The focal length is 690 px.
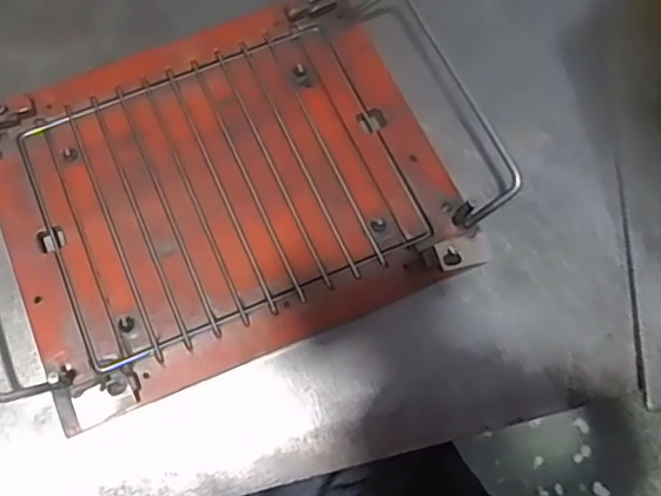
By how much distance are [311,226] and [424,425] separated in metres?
0.146

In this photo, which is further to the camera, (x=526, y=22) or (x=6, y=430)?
(x=526, y=22)

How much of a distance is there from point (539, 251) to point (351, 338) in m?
0.144

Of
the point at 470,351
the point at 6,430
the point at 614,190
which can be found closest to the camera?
the point at 6,430

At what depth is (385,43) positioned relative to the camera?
54.4 cm

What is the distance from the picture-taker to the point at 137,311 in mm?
444

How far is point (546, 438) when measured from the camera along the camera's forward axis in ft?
3.779

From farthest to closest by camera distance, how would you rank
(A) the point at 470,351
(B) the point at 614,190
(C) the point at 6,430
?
(B) the point at 614,190
(A) the point at 470,351
(C) the point at 6,430

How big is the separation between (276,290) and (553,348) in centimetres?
18.4

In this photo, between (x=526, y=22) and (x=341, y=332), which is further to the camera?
(x=526, y=22)

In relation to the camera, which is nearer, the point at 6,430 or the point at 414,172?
the point at 6,430

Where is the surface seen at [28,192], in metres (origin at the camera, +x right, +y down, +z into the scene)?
(-0.214, -0.039, 0.459)

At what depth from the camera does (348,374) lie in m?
0.464

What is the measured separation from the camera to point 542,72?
532 mm

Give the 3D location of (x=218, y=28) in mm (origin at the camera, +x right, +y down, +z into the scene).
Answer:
(-87, -169, 512)

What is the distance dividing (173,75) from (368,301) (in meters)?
0.217

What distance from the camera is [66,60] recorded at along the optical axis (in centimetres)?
50.2

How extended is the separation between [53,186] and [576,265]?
0.366 meters

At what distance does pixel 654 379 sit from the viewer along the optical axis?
0.485 meters

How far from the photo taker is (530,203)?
51.7 centimetres

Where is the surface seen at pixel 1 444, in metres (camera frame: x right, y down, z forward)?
(-0.210, 0.125, 0.421)

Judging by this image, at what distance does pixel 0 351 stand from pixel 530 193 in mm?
383

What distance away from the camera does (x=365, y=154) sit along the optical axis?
0.500 m
